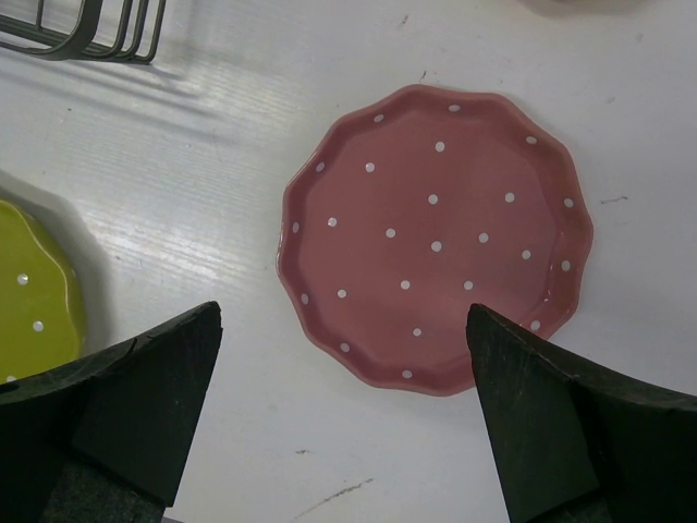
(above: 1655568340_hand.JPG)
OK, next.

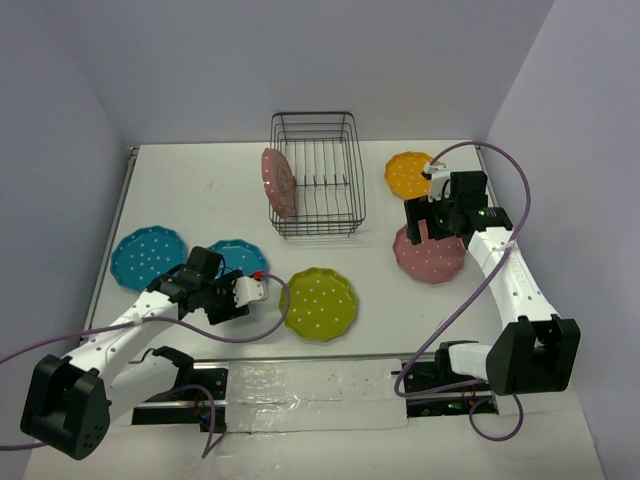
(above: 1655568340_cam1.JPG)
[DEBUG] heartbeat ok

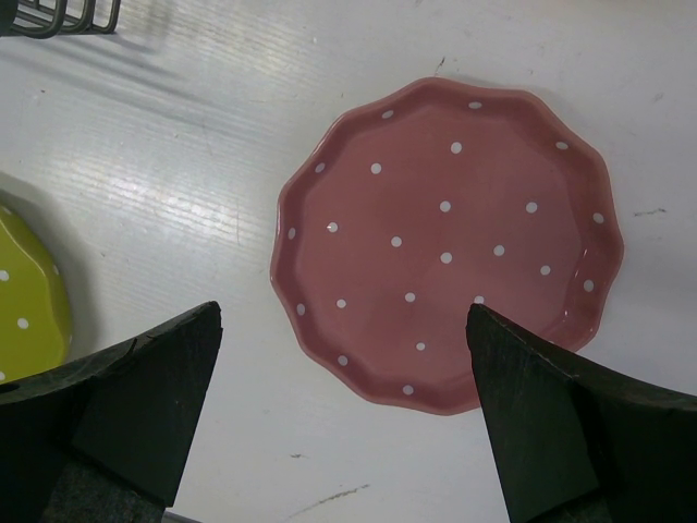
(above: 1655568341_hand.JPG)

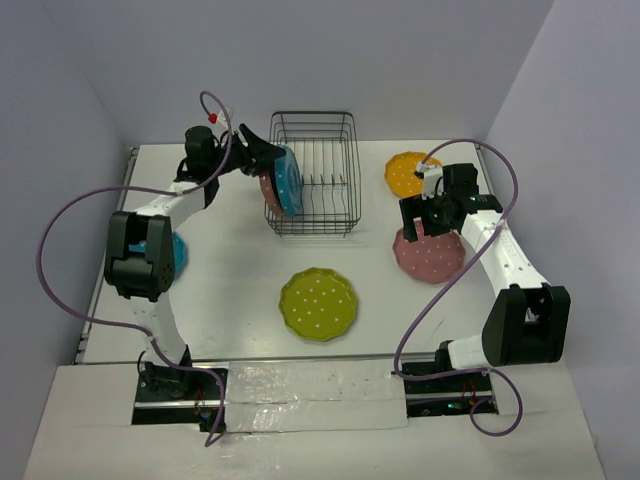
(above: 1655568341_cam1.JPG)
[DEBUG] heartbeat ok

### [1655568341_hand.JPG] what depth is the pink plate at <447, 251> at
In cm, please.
25.6 centimeters.

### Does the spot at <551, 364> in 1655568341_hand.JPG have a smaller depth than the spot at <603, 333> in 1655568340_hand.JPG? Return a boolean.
True

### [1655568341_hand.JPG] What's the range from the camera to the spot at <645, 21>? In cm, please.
22.4 centimeters.

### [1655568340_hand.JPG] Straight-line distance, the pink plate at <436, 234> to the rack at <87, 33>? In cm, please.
21.0 centimeters.

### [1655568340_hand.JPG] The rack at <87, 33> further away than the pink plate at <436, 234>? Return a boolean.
False

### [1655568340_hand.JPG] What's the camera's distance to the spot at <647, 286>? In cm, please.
29.2 centimeters.

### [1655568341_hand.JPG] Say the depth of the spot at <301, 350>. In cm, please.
29.0 centimeters.

